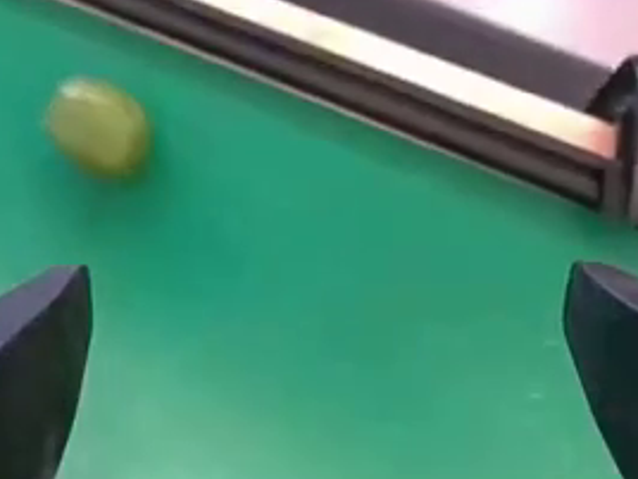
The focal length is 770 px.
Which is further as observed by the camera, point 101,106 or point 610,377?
point 101,106

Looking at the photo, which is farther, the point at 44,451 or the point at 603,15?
the point at 603,15

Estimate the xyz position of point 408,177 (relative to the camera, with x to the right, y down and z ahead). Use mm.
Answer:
(43, -31, 384)

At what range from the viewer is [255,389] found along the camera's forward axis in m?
0.369

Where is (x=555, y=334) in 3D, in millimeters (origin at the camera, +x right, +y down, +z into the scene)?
(108, 43, 364)

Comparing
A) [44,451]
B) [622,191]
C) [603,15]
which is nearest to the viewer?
[44,451]

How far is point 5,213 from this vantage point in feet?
1.301

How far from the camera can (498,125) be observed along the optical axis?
37.3 centimetres

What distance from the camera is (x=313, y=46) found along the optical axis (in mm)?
386

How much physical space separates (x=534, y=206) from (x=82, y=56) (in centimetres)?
25.1

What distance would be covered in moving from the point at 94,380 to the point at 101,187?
9.7 cm

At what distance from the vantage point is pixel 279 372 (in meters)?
0.369

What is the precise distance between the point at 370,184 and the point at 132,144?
0.390 feet

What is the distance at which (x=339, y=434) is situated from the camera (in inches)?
14.24

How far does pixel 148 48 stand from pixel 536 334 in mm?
246

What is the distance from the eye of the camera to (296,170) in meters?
0.389

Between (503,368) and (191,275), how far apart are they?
0.154 m

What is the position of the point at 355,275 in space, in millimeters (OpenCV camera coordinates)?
(17, 17, 376)

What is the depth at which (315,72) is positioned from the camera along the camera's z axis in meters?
0.388

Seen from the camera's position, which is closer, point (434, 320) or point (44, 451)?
point (44, 451)

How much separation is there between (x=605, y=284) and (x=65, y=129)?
1.032ft

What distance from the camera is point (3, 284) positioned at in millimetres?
389

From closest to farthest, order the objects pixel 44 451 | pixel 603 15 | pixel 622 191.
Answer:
pixel 44 451
pixel 622 191
pixel 603 15
